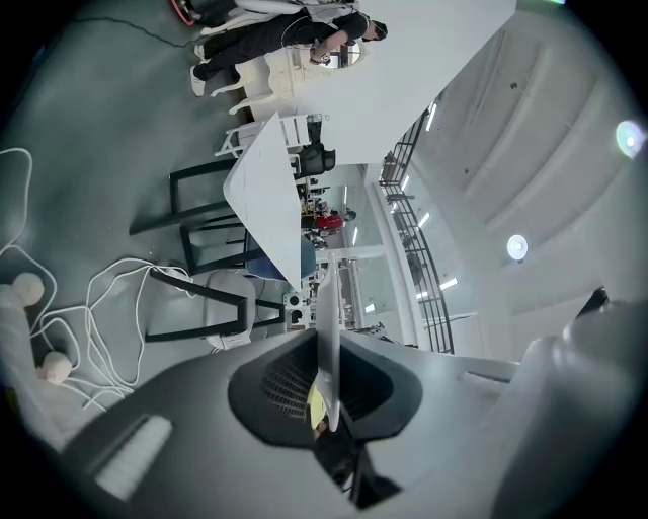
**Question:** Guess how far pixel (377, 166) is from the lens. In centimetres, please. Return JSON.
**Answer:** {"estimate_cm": 382.5}

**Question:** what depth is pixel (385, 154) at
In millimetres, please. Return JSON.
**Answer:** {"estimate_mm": 2217}

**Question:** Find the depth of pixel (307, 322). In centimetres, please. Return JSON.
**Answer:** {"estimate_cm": 344.4}

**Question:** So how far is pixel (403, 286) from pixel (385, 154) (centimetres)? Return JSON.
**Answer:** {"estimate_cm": 266.9}

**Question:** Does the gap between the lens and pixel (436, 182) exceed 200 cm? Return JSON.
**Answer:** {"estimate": true}

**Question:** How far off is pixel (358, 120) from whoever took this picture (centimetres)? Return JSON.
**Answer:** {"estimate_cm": 166.4}

